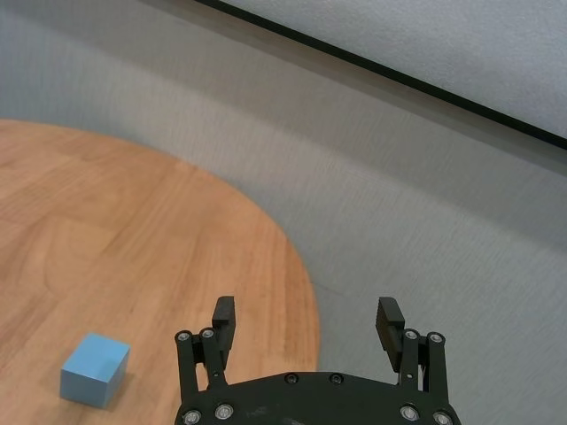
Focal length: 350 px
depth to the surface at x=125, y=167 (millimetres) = 512
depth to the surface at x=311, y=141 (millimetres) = 528
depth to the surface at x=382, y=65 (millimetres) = 437
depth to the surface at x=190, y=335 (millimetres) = 139
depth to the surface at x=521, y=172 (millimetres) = 467
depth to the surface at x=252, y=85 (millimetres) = 518
